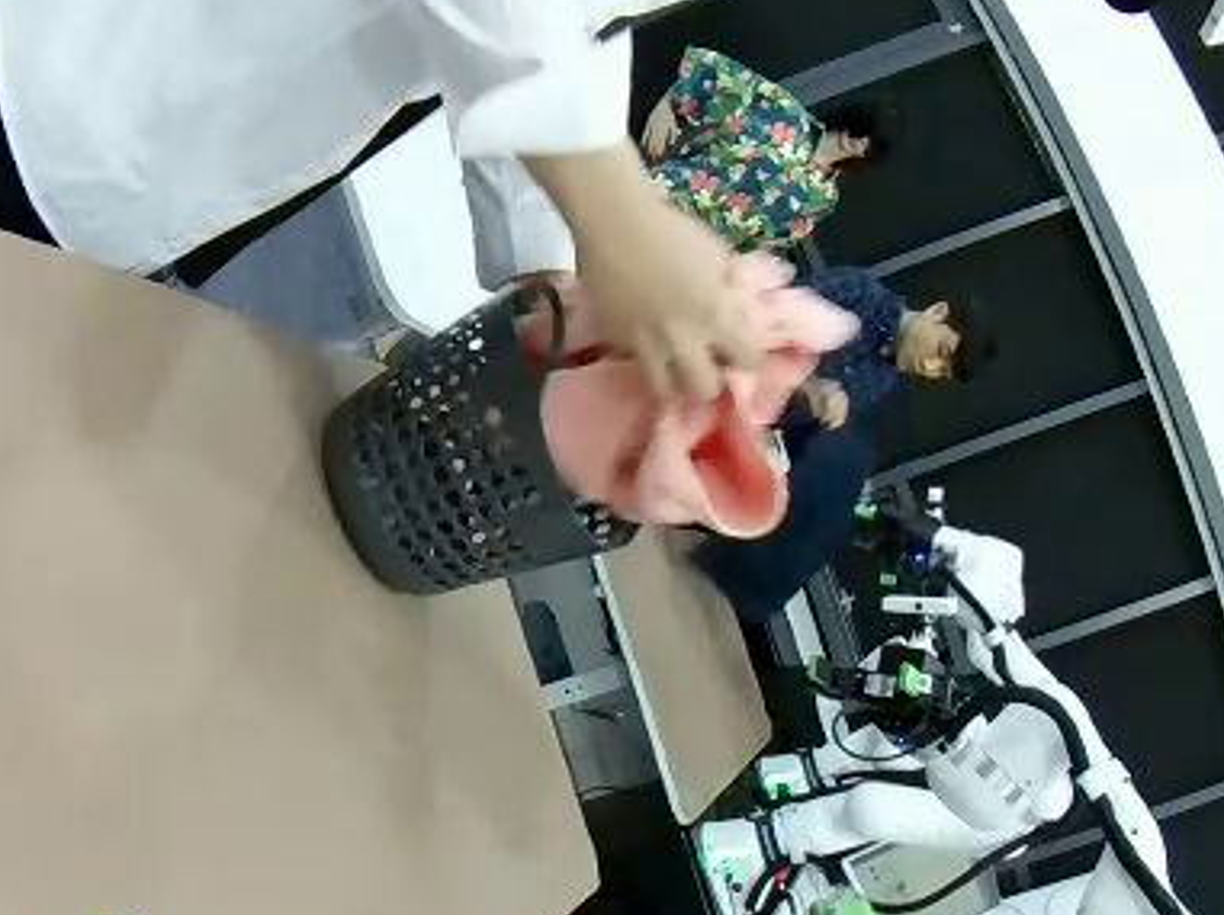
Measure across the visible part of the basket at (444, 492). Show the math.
True size: about 21.1 cm
Edge pixels: (424, 338), (506, 575)
Size in the image = sqrt((506 - 424)^2 + (575 - 338)^2) = 251 px
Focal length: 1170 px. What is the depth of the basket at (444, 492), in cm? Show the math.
Distance = focal length * true size / size in the image = 1170 * 21.1 / 251 = 98.4 cm
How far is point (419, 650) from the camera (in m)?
1.041
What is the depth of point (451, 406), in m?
0.910
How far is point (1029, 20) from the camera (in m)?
4.111
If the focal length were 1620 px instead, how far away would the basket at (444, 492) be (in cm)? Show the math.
Distance = focal length * true size / size in the image = 1620 * 21.1 / 251 = 136.2 cm
